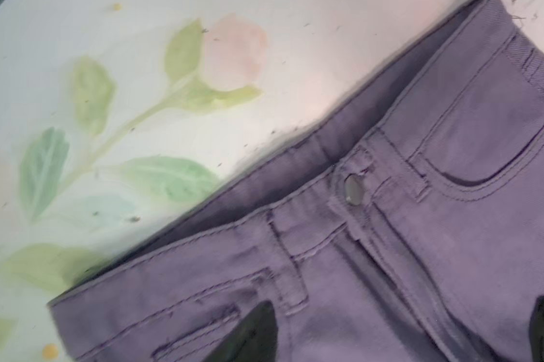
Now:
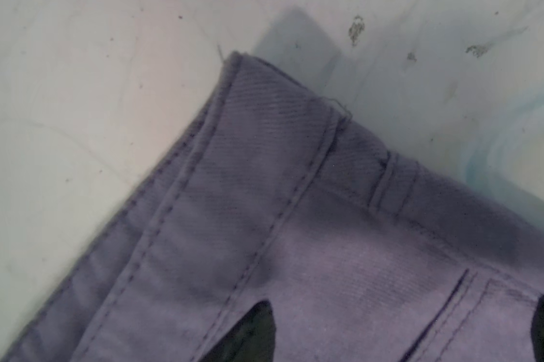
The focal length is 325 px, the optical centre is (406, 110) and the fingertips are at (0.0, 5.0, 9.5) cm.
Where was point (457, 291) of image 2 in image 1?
out of view
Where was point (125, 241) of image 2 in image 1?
[417, 57]
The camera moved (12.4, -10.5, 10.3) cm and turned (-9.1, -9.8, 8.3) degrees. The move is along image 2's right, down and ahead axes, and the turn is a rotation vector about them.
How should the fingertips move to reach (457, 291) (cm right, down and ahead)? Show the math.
Match in image 1: out of view, so can't triangulate
Depth by eye ≈ 11.9 cm
Right of the camera ≈ 1.9 cm
Down from the camera ≈ 6.2 cm
Offset = (right, down, depth) - fingertips = (1.9, 6.2, 11.9) - (0.0, 5.0, 9.5) = (1.9, 1.2, 2.4) cm
Between the fingers? no
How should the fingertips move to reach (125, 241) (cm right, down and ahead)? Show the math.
Match in image 1: (417, 57)
Lens distortion: small
Corrected for the turn = (417, 57) rotated by (9.1, 9.8, -8.3) degrees = (463, -5)
Parallax in x = 463 - 125 = 338 px
Pixels from centre = 463 - 406 = 57 px
Depth = (focal length · move right - pixels from centre · move ahead) / parallax = (325 · 12.4 - 57 · 10.3) / 338 = (4030 - 587.1) / 338 = 3442.9 / 338 = 10.2 cm
Right of the camera ≈ -8.8 cm
Down from the camera ≈ 3.8 cm
Offset = (right, down, depth) - fingertips = (-8.8, 3.8, 10.2) - (0.0, 5.0, 9.5) = (-8.8, -1.2, 0.7) cm
Between the fingers? no
